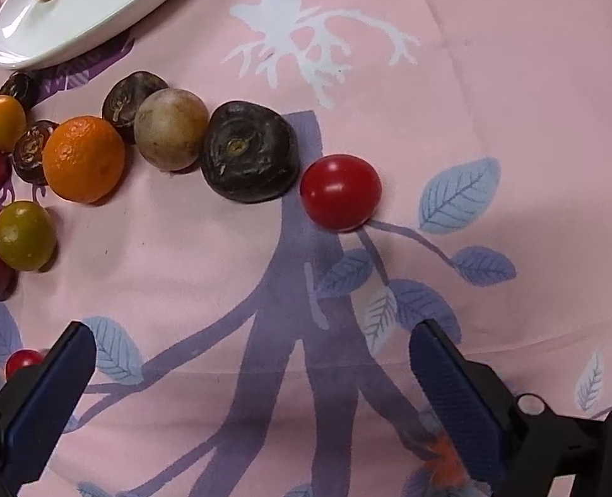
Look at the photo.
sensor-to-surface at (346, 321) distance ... 16.0cm
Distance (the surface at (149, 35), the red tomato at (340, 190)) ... 18.8cm
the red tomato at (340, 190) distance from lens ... 15.0cm
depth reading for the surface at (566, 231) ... 14.7cm
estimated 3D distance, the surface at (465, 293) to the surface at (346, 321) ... 5.2cm
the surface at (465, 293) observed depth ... 15.3cm
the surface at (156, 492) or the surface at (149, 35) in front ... the surface at (156, 492)
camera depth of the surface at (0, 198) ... 21.3cm
